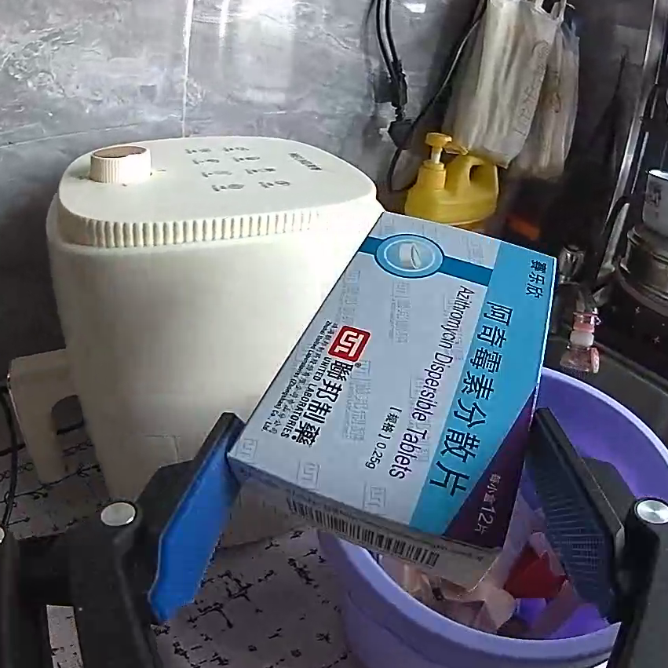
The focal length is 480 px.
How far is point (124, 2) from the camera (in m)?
0.292
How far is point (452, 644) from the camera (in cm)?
13.5
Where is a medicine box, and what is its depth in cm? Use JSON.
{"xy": [408, 386], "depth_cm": 11.4}
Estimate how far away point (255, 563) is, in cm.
30.8
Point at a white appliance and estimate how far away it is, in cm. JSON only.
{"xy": [197, 294], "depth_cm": 21.0}
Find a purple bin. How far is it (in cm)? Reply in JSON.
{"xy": [462, 647], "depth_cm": 13.4}
